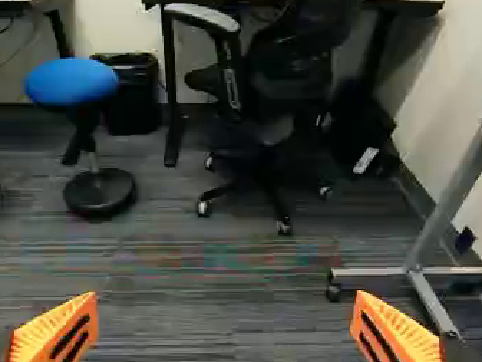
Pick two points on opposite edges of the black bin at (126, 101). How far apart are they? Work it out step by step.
True size ≈ 46.0 cm
Edge pixels: (125, 54), (127, 136)
Size in pixels = sqrt((127 - 125)^2 + (136 - 54)^2) = 82 px
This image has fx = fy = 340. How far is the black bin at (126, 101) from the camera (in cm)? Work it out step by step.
Depth = focal length * true size / size in pixels = 340 * 46.0 / 82 = 190.7 cm
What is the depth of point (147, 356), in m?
1.039
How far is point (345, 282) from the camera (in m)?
1.208
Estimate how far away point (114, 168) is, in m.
1.669
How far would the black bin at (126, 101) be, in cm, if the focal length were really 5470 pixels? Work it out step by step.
Depth = focal length * true size / size in pixels = 5470 * 46.0 / 82 = 3068.5 cm
